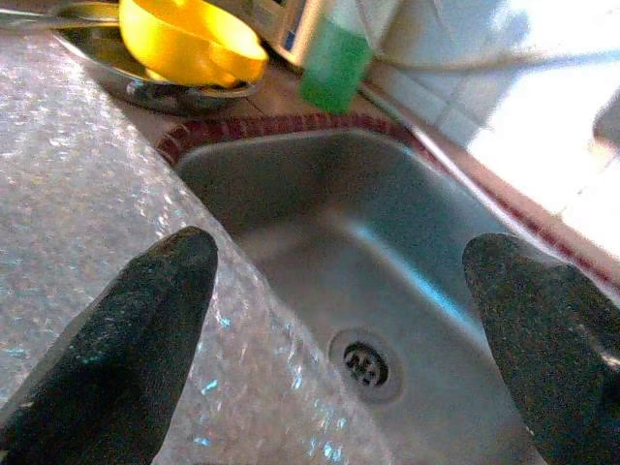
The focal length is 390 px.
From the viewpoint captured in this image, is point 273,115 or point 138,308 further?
point 273,115

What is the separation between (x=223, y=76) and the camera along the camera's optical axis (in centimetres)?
30.4

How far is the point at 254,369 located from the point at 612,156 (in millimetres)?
452

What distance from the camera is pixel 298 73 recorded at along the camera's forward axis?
1.501 feet

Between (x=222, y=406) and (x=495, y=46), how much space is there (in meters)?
0.49

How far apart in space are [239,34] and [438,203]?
27.8cm

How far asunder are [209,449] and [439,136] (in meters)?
0.48

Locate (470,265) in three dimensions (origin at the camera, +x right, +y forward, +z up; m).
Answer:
(0.040, 0.096, -0.010)

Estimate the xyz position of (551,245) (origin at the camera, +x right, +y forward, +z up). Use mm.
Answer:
(245, 389, -19)

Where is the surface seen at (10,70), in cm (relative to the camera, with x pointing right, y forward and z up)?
(-18.2, 23.7, 9.6)

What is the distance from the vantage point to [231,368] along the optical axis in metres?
0.14

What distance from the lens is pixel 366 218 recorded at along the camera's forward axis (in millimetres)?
508

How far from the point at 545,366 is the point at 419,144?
0.42 meters

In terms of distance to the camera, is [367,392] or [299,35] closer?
[367,392]

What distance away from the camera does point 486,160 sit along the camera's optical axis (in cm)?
49.2

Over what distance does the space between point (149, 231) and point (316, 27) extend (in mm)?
323

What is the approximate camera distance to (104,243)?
0.16 meters

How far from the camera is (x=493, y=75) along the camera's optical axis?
0.46m

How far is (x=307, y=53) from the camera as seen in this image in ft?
1.39

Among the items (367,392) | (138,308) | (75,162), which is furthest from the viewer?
(367,392)

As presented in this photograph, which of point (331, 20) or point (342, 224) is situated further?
point (342, 224)

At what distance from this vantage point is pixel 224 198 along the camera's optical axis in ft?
1.19

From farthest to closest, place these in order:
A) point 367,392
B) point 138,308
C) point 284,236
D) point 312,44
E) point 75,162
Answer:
1. point 284,236
2. point 312,44
3. point 367,392
4. point 75,162
5. point 138,308
